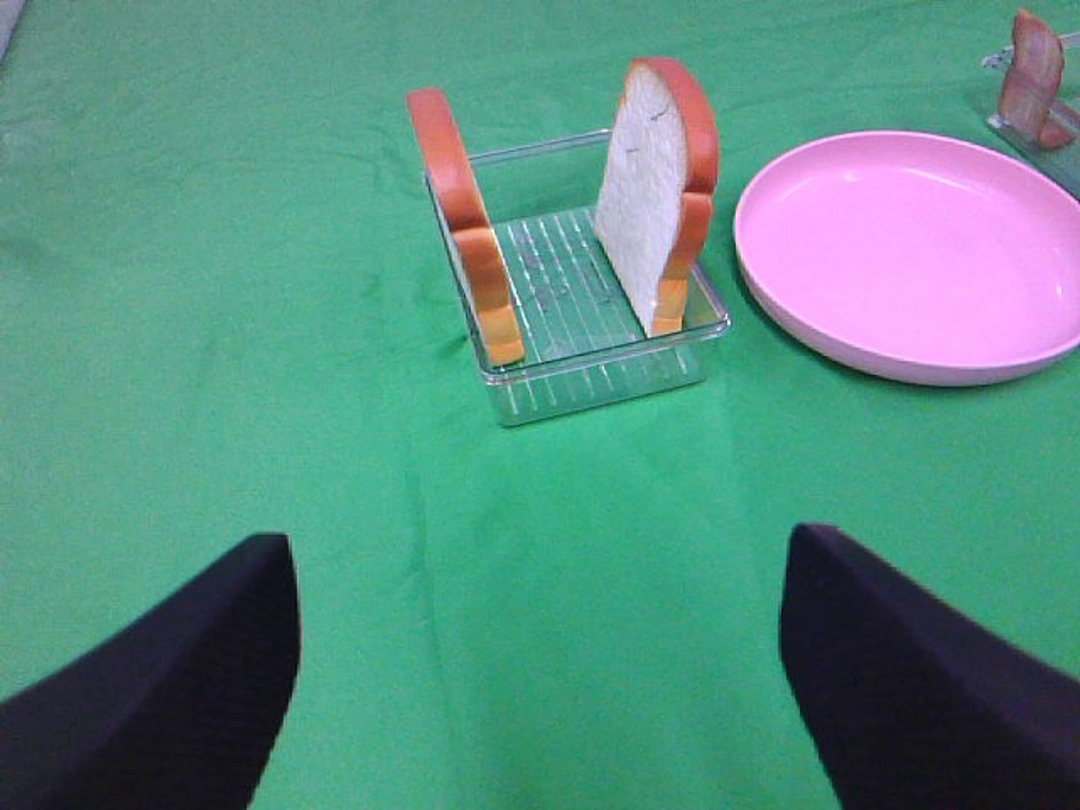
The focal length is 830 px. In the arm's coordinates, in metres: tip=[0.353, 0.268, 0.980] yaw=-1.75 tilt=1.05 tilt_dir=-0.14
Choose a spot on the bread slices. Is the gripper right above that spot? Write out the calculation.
Bread slices: pixel (662, 186)
Spot straight below the gripper: below the picture
Offset right in the picture ≈ 0.059 m
Offset up in the picture ≈ 0.290 m
Picture right, in the arm's axes = (cos(yaw), sin(yaw)) = (cos(-1.75), sin(-1.75)) = (-0.178, -0.984)
Picture up, in the arm's axes = (-sin(yaw), cos(yaw)) = (0.984, -0.178)
Move = offset right × picture right + offset up × picture up = 0.059 × (-0.178, -0.984) + 0.290 × (0.984, -0.178) = (0.275, -0.110) m
New position = tip + move = (0.353, 0.268) + (0.275, -0.110) = (0.628, 0.158) m
Distance to move = √(0.275² + (-0.110)²) = 0.296 m
Lined up (within 0.02 m)? 0.296 ≥ 0.02, so no
